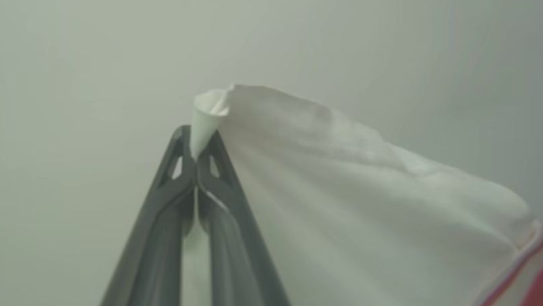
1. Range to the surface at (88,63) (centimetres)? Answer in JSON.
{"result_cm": 45.2}
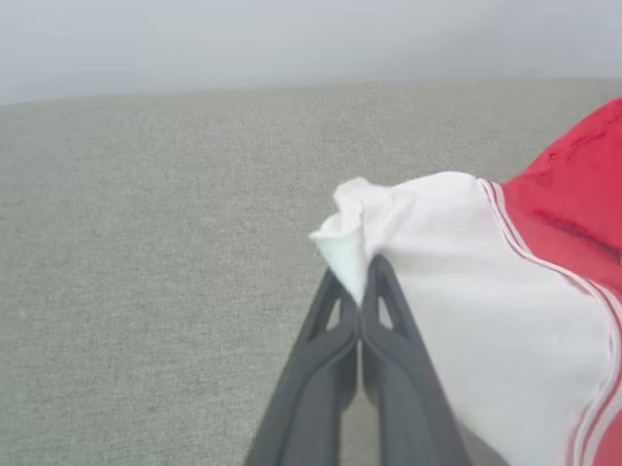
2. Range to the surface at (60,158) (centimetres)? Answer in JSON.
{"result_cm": 41.2}
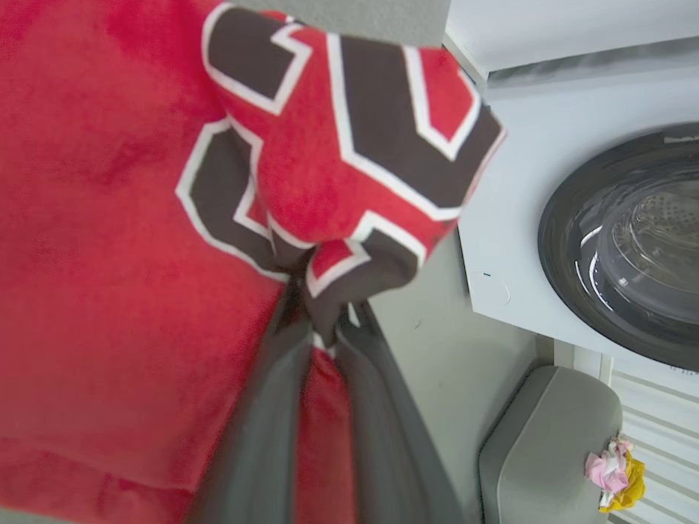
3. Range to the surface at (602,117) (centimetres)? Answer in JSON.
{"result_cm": 58.8}
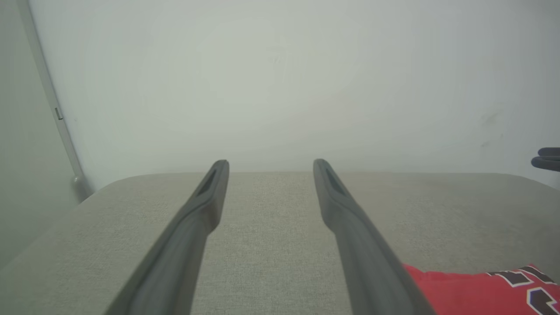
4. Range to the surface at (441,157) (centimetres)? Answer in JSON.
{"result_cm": 74.0}
